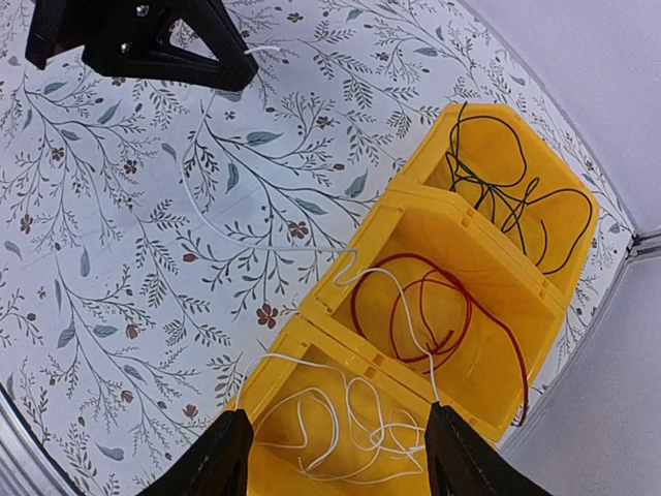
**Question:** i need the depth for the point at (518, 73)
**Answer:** 0.384 metres

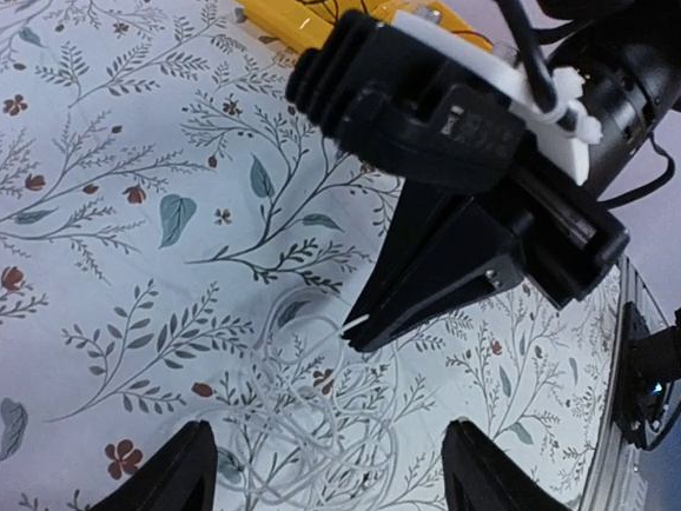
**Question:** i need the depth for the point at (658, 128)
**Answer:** 0.411 metres

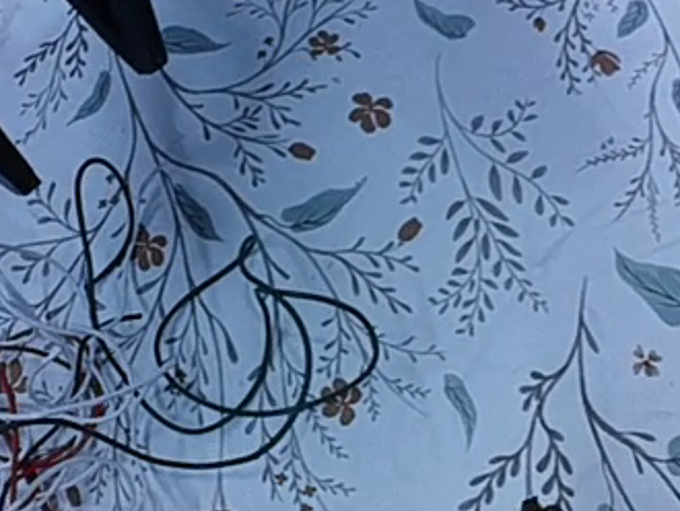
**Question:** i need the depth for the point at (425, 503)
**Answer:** 0.214 metres

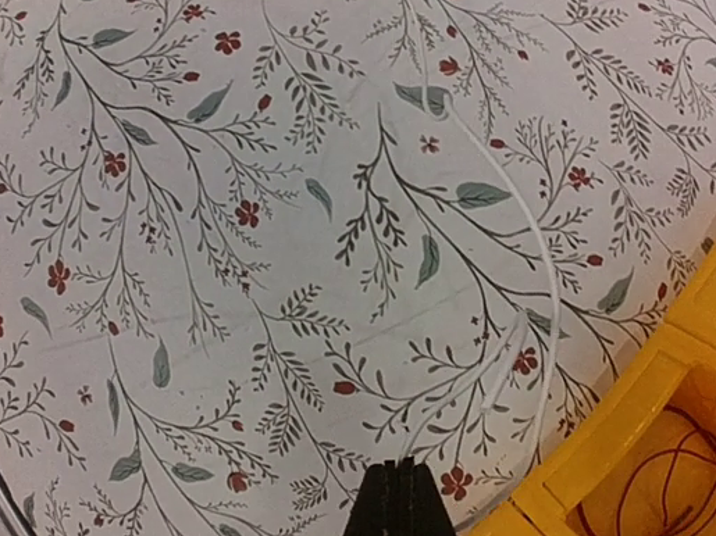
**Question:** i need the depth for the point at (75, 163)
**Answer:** 0.245 metres

